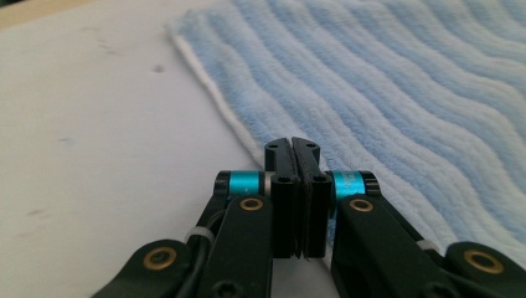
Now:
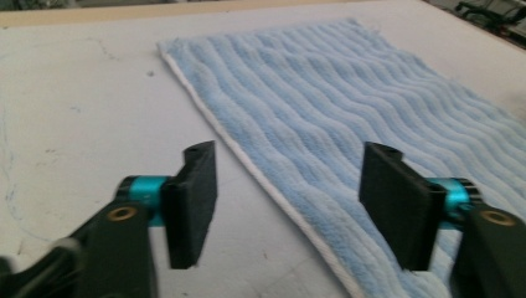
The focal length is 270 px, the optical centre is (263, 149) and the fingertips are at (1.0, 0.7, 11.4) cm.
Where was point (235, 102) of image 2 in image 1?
[278, 103]
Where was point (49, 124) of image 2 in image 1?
[35, 170]
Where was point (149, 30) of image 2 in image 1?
[157, 1]
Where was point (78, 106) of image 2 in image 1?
[70, 135]
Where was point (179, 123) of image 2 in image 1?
[199, 146]
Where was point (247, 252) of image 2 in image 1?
out of view
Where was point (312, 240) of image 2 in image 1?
out of view
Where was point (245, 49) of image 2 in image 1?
[287, 7]
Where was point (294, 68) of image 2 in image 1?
[366, 26]
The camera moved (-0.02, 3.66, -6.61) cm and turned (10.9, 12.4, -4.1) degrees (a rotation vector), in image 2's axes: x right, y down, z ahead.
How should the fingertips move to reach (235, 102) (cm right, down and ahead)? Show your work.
Match in image 1: (278, 103)
Lens distortion: small
Corrected for the turn = (278, 103) rotated by (-10.9, -12.4, 4.1) degrees = (221, 154)
Parallax in y = 154 − 102 = 52 px
Pixels from centre = 154 − 149 = 5 px
Depth = (focal length × move down − pixels from centre × move ahead) ÷ parallax = (270 × 3.66 − 5 × (-6.61)) ÷ 52 = (988.2 − (-33.05)) ÷ 52 = 1021.25 ÷ 52 = 19.6 cm
Right of the camera = (x − centre x) × depth ÷ focal length = (235 − 263) × 19.6 ÷ 270 = -2.0 cm
Down from the camera = (y − centre y) × depth ÷ focal length = (102 − 149) × 19.6 ÷ 270 = -3.4 cm
Offset = (right, down, depth) − fingertips = (-2.0, -3.4, 19.6) − (1.0, 0.7, 11.4) = (-3.0, -4.1, 8.2) cm
Would the fingertips close on that exact spot? no
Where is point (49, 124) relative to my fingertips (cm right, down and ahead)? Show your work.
Match in image 1: (35, 170)
Lens distortion: small
Corrected for the turn = (35, 170) rotated by (-10.9, -12.4, 4.1) degrees = (-104, 212)
Parallax in x = -104 − 49 = -153 px
Pixels from centre = -104 − 263 = -367 px
Depth = (focal length × move right − pixels from centre × move ahead) ÷ parallax = (270 × (-0.02) − (-367) × (-6.61)) ÷ (-153) = (-5.4 − 2425.87) ÷ (-153) = -2431.27 ÷ (-153) = 15.9 cm
Right of the camera ≈ -12.8 cm
Down from the camera ≈ -1.4 cm
Offset = (right, down, depth) − fingertips = (-12.8, -1.4, 15.9) − (1.0, 0.7, 11.4) = (-13.8, -2.1, 4.5) cm
Would the fingertips close on that exact spot? no
